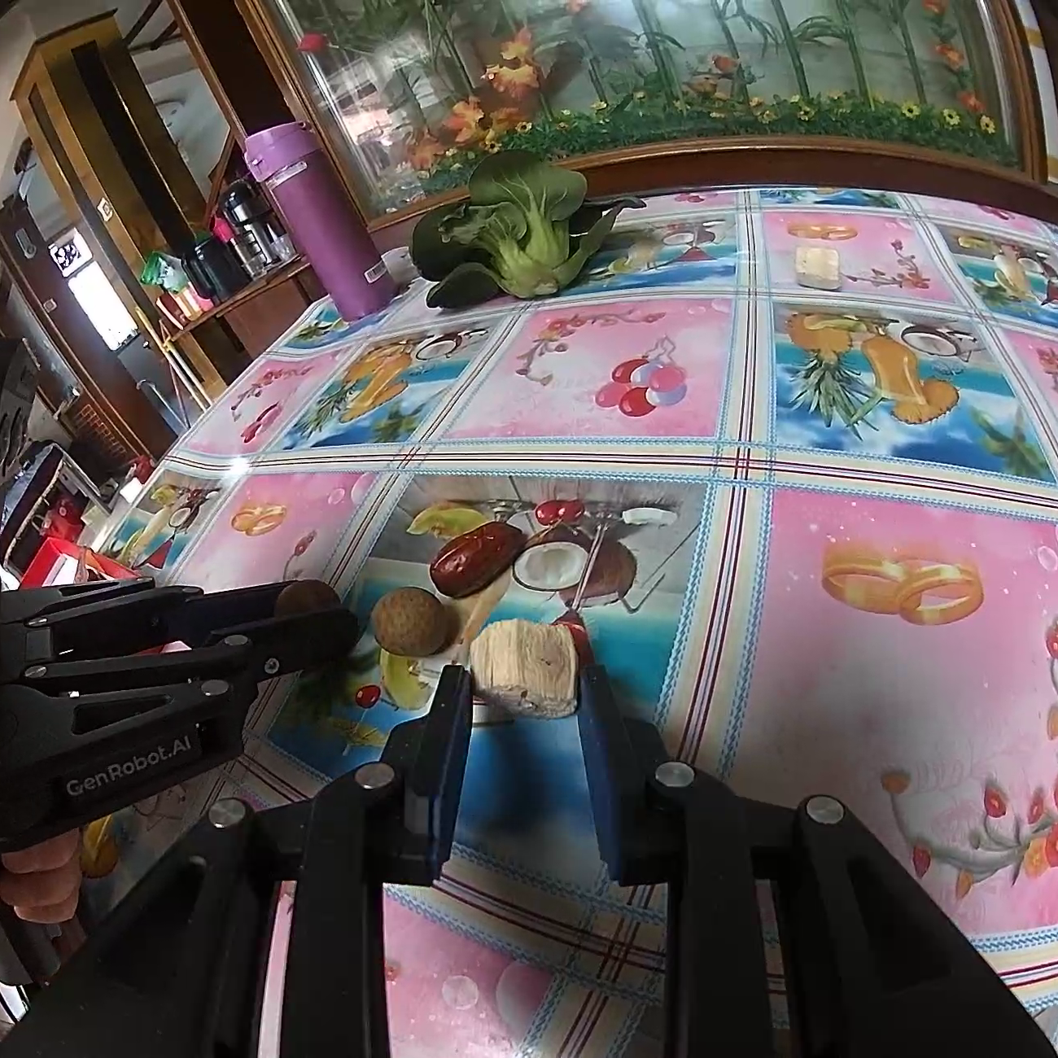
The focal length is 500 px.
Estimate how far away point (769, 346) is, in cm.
19.7
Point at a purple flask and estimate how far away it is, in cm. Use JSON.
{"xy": [283, 155], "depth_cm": 29.5}
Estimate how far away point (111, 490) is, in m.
2.921
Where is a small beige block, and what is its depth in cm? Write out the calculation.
Location: (522, 662)
Edges: (469, 666), (576, 670)
Size in the image = √((576 - 469)² + (670 - 666)²) = 107 px
True size ≈ 2.5 cm
Distance from the camera = focal length × true size / size in the image = 500 × 2.5 / 107 = 11.7 cm
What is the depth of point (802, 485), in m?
0.145
